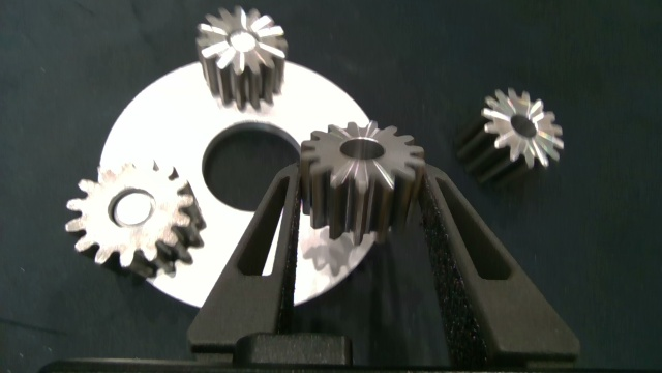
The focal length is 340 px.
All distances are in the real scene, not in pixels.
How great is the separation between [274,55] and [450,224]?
0.114 m

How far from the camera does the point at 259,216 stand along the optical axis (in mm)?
94

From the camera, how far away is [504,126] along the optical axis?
0.585 feet

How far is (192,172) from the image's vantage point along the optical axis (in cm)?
15.5

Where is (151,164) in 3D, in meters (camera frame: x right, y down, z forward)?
(-0.067, -0.008, 0.126)

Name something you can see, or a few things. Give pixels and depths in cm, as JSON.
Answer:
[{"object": "plate", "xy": [155, 114], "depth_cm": 16.4}, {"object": "larger gear", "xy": [513, 132], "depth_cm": 17.9}]

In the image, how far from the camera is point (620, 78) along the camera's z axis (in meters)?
0.272

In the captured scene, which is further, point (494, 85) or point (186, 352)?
point (494, 85)

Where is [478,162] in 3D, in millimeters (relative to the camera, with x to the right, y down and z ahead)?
(83, -13, 189)

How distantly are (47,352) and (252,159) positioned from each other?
4.40 inches

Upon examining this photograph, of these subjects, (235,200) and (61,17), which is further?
(61,17)

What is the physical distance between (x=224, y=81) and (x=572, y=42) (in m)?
0.287

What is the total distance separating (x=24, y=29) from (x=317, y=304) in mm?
206

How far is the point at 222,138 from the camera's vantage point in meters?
0.172

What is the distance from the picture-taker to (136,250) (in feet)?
0.368

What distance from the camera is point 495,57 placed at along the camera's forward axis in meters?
0.246

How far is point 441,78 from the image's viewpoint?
0.739 ft

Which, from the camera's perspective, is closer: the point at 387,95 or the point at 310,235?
the point at 310,235
